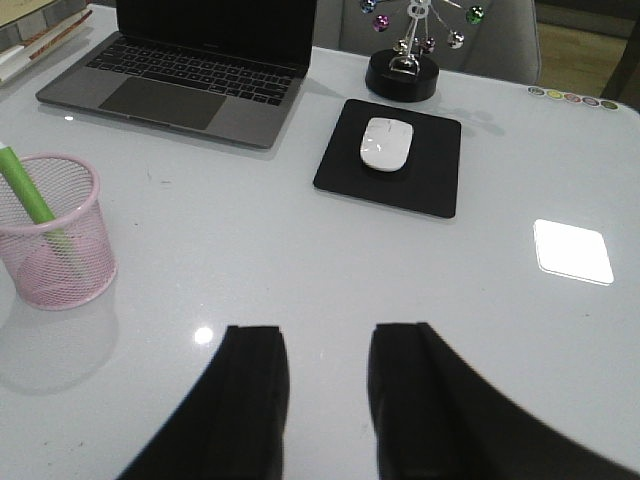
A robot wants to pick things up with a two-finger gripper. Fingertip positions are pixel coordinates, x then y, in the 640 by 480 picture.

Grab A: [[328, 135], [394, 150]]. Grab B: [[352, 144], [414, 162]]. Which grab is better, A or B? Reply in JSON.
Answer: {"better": "B", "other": "finger_hits_object"}

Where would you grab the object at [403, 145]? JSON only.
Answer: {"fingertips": [[353, 144], [415, 157]]}

